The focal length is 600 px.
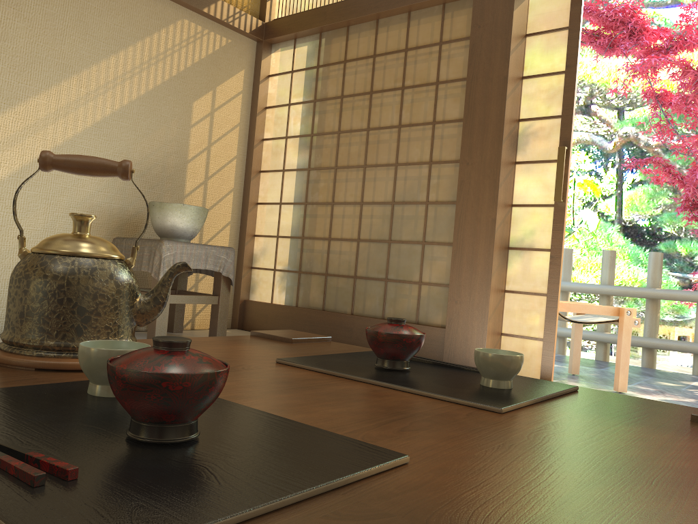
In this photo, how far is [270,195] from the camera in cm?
462

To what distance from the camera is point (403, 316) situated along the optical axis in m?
3.80

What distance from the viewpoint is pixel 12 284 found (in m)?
0.82

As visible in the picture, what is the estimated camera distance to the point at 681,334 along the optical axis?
27.3 ft

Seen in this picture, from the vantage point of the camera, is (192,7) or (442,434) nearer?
(442,434)

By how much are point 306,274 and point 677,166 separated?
6.55m

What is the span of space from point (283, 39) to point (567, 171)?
2.44 m

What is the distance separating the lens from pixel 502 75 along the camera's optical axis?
340cm

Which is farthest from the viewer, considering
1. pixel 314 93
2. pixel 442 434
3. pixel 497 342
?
pixel 314 93

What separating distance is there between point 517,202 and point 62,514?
3.40m

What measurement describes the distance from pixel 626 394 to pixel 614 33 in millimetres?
4210

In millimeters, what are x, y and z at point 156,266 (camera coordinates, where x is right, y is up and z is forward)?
(-1077, -25, 3380)

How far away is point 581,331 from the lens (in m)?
4.46

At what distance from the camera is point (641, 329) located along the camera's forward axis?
28.0 ft

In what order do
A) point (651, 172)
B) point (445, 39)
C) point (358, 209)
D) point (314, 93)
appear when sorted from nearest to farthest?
point (445, 39) → point (358, 209) → point (314, 93) → point (651, 172)

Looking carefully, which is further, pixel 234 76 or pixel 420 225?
pixel 234 76

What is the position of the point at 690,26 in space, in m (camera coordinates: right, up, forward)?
(3.28, 2.25, 5.80)

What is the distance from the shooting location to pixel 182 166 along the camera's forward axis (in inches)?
167

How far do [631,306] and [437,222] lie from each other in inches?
239

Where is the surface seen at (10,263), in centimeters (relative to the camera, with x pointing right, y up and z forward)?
(-189, -1, 338)

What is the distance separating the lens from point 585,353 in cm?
721

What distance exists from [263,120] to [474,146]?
1902 mm

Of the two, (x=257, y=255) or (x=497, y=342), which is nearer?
(x=497, y=342)
